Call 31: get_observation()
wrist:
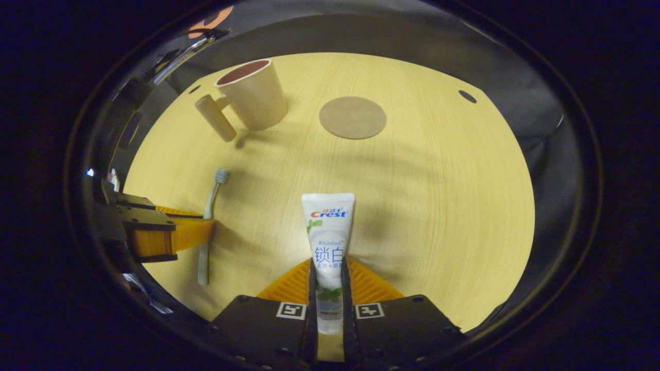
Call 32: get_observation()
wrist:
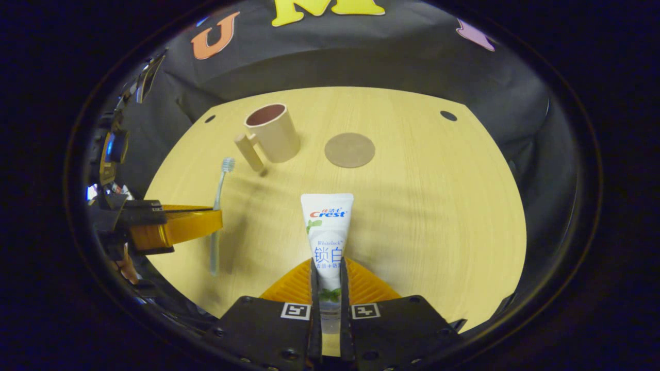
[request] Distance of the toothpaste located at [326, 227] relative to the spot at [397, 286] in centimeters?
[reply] 14.1 centimeters
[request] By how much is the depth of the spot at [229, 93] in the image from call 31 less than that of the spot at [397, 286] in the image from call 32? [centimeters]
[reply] 3.6 centimeters
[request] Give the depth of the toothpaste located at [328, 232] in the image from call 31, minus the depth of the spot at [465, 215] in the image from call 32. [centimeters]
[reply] -5.8 centimeters
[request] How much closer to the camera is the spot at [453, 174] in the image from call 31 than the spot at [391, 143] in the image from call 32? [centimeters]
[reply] 11.2 centimeters
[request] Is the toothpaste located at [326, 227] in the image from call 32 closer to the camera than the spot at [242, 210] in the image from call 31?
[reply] Yes
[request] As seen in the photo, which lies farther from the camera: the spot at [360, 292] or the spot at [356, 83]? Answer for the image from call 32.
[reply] The spot at [356, 83]
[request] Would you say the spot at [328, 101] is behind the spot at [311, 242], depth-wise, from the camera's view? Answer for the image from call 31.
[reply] Yes
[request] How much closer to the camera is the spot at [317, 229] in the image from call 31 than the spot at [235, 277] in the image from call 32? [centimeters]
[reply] 4.6 centimeters
